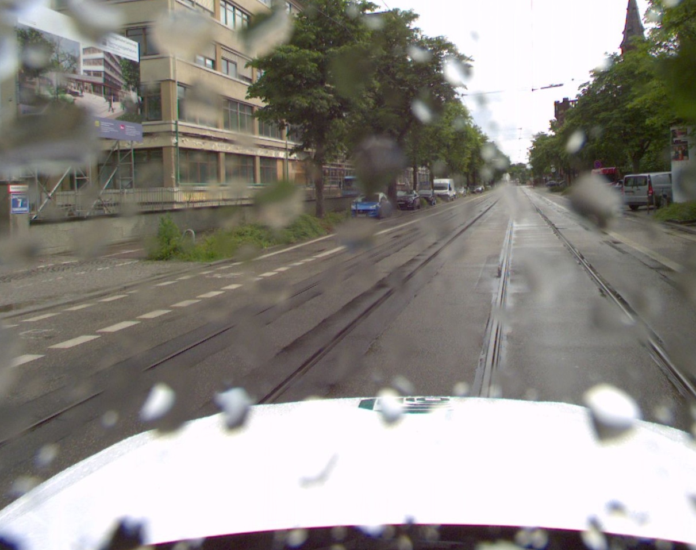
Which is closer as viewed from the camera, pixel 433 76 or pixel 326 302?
pixel 326 302

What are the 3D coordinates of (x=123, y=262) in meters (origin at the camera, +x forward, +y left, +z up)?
(14.55, 5.53, 0.39)

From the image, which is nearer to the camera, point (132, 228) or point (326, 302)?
point (326, 302)

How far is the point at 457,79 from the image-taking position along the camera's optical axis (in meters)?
32.0

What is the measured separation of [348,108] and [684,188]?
1579 cm

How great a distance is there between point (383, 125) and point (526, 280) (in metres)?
24.1

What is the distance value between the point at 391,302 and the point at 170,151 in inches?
1252

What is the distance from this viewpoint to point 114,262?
1450cm

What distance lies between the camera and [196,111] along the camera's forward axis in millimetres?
38279

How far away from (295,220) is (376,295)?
39.4 feet

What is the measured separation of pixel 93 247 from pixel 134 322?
1099 centimetres

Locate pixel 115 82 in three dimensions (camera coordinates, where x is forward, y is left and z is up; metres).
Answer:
(18.36, 7.64, 6.29)

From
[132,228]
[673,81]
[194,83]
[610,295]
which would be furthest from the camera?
[194,83]

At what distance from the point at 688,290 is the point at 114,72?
17.8m

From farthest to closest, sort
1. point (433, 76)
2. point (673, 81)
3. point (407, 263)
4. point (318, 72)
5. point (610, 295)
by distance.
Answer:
point (433, 76), point (673, 81), point (318, 72), point (407, 263), point (610, 295)

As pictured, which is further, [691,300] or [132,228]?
[132,228]

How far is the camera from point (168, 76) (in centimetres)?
3503

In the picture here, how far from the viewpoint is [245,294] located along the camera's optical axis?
9.07 meters

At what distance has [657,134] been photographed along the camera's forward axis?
3957 centimetres

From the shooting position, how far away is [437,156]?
5300 cm

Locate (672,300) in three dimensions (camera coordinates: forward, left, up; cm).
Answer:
(683, -410, -32)

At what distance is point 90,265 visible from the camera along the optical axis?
1395cm

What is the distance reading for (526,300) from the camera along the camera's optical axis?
7.22 meters
